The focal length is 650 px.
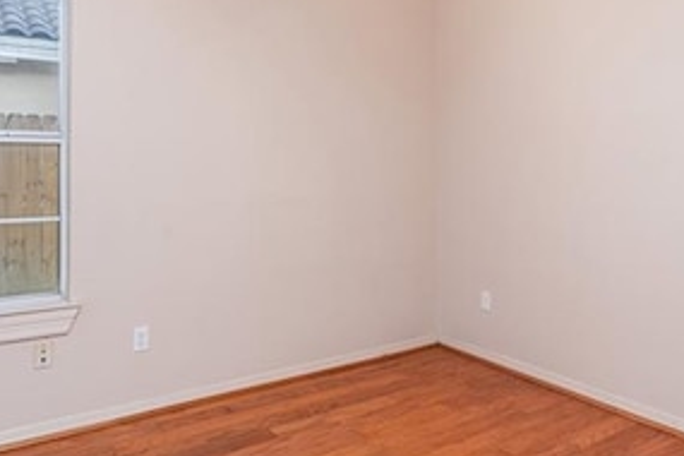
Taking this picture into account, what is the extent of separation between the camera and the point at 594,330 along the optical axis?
3.21 meters

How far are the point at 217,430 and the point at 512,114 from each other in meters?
2.22

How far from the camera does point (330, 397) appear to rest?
11.3 feet

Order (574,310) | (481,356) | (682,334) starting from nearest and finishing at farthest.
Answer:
1. (682,334)
2. (574,310)
3. (481,356)

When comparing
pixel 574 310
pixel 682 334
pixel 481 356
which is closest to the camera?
pixel 682 334

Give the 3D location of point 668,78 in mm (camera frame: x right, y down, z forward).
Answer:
(1493, -682, 2724)

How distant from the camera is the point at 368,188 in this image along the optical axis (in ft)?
12.9

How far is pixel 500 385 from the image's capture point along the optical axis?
11.5 feet

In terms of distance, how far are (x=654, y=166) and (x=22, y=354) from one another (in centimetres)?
292

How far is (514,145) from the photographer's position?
11.8ft

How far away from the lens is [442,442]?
2869mm

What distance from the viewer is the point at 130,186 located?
126 inches

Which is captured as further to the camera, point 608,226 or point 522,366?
point 522,366

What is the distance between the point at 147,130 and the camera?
127 inches

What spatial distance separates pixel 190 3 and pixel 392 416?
7.36ft

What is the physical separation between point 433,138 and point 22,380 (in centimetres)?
255

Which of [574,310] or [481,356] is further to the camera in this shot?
[481,356]

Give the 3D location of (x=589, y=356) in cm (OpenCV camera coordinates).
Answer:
(127, 65, 325)

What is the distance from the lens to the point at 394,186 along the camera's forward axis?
403 cm

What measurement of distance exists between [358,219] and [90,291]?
4.87ft

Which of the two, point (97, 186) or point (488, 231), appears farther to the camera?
point (488, 231)

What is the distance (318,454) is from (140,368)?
1034 millimetres

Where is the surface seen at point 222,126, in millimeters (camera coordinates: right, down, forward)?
(-599, -542, 3408)
